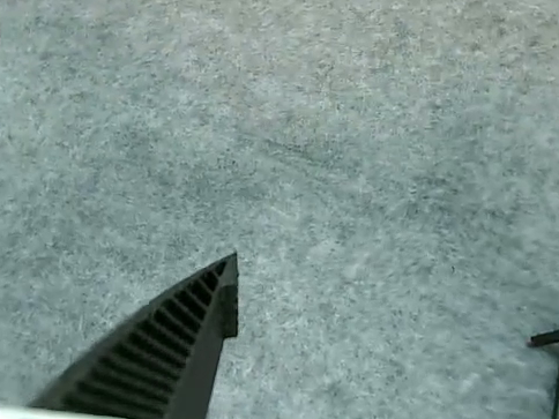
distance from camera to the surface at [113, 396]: 0.08 m
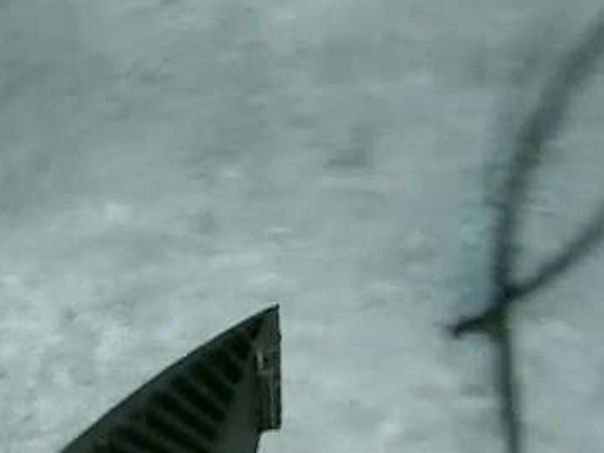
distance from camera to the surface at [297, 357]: 0.19 m
